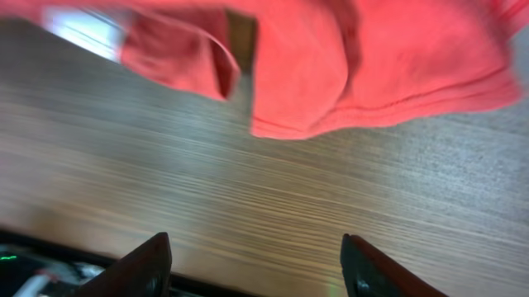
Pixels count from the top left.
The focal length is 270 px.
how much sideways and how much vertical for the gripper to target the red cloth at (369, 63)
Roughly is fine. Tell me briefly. 57 millimetres right and 53 millimetres up in the tool frame.
